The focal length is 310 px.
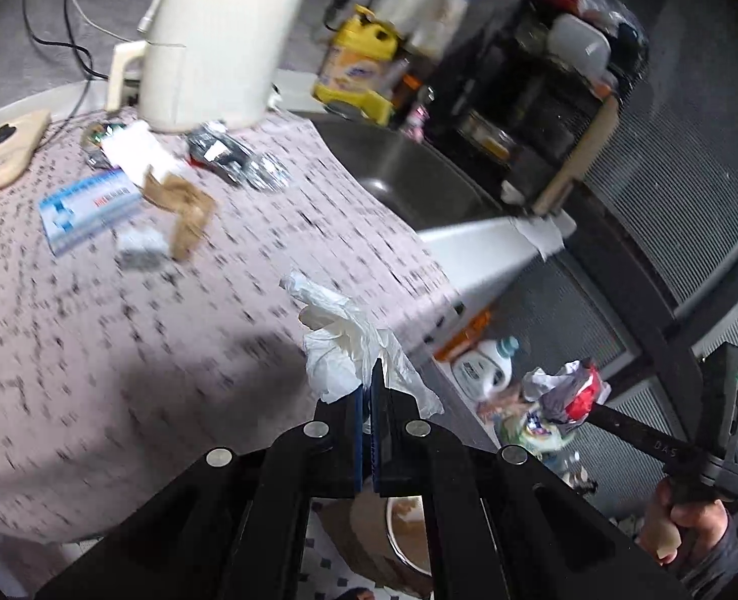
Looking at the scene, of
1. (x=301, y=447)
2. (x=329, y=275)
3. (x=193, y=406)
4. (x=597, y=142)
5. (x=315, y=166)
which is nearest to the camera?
(x=301, y=447)

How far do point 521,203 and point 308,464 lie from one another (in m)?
0.624

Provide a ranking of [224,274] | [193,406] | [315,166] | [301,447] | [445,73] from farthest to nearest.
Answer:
[445,73] > [315,166] > [224,274] > [193,406] > [301,447]

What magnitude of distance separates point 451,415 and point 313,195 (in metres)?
0.924

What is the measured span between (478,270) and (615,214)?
0.568m

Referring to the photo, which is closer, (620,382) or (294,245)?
(294,245)

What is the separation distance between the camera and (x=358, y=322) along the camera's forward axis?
13.8 centimetres

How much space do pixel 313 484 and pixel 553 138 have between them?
36.20 inches

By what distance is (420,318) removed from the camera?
31.4 cm

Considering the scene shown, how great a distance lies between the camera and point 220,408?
176 millimetres

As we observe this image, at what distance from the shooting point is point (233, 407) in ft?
0.592

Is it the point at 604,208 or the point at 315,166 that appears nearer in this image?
the point at 315,166

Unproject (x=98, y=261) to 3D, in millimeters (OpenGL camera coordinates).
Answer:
(-229, 31, -188)

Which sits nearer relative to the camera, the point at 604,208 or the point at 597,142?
the point at 597,142

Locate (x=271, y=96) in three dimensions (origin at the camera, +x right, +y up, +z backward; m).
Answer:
(-0.163, 0.340, -0.423)

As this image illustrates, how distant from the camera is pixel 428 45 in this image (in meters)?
0.557

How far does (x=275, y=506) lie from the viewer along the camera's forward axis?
0.049 m

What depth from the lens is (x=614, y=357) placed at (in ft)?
2.189

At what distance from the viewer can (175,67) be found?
0.796 feet

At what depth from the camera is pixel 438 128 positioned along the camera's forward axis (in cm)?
64.0

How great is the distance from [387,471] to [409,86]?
2.773ft

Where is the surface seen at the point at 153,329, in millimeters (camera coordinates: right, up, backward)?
(-154, -22, -184)

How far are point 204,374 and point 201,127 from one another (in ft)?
0.935
